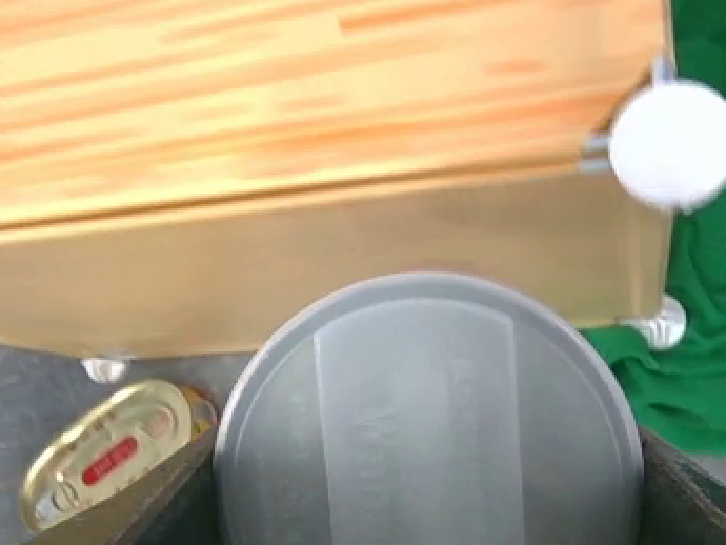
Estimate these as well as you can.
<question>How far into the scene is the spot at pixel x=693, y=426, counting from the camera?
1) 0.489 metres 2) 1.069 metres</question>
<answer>1</answer>
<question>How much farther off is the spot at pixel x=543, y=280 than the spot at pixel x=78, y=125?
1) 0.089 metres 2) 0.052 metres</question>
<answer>1</answer>
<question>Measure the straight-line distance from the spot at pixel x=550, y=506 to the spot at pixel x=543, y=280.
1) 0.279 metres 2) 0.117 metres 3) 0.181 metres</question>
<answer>1</answer>
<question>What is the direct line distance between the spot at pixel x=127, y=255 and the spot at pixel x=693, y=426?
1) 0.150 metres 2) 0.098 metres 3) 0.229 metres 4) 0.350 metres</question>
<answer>4</answer>
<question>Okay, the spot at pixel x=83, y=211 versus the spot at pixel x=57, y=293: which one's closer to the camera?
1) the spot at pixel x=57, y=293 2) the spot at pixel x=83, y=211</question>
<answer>2</answer>
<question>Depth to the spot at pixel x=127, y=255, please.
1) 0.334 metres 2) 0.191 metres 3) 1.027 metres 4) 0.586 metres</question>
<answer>1</answer>
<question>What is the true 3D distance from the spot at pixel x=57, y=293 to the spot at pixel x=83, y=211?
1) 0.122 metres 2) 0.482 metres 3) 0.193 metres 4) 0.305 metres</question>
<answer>1</answer>
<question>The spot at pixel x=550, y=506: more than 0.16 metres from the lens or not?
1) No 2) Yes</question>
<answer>1</answer>
